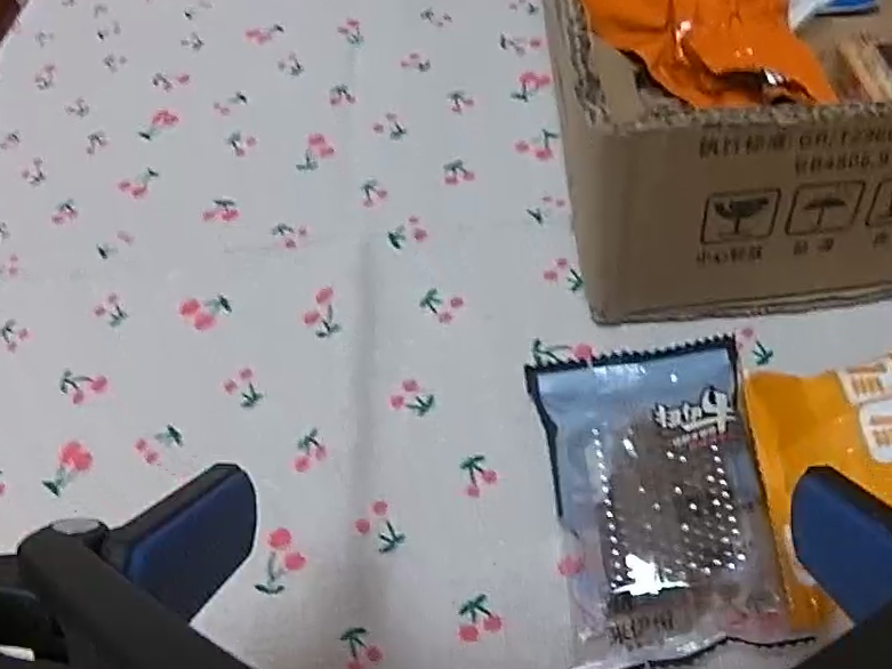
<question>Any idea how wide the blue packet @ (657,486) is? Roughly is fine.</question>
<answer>5 cm</answer>
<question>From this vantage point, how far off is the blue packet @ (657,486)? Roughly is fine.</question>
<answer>20 cm</answer>
